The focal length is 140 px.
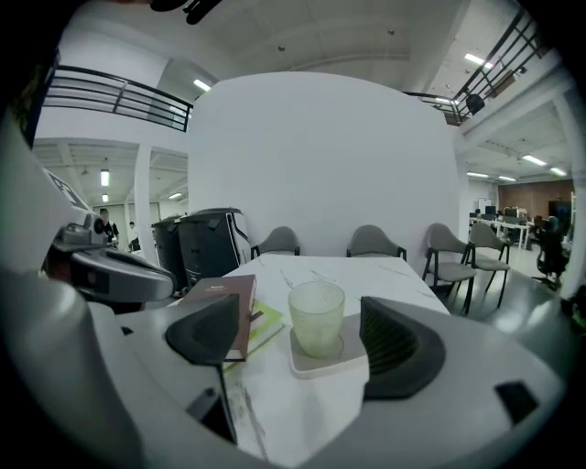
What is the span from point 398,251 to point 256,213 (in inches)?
62.66

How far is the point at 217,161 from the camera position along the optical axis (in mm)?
1834

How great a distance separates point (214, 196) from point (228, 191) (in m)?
0.321

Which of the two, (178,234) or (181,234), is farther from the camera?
(178,234)

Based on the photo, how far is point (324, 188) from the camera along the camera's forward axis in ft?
4.518

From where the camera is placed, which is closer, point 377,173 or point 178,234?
point 377,173

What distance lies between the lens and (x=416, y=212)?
110.1 cm

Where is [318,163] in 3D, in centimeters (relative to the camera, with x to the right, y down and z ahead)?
(22.7, -72.2, 135.8)

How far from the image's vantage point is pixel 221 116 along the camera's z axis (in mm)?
1710

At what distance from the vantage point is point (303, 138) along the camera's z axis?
1363mm

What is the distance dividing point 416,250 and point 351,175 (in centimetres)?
101.4

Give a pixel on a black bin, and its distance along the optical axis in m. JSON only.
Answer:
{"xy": [211, 242], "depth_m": 1.147}

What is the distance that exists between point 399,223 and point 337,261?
3.409ft

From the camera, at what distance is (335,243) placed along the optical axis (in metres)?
1.420

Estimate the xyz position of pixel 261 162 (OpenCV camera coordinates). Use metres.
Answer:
(-0.433, -0.860, 1.577)

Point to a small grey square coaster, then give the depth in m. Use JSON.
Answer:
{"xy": [322, 360], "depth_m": 0.157}

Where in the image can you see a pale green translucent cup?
(317, 317)

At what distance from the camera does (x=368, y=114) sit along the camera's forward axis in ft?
3.551

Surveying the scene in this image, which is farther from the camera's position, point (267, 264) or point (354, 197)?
point (354, 197)

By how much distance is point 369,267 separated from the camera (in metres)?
0.482
